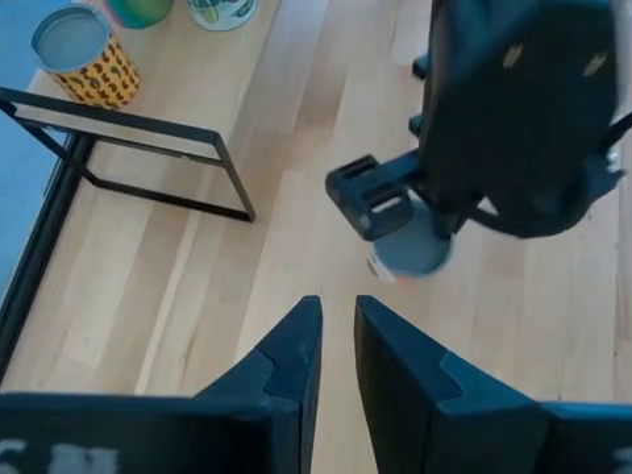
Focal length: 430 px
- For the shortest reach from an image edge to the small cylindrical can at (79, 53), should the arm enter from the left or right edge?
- Left
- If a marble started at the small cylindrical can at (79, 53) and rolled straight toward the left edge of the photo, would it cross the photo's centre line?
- No
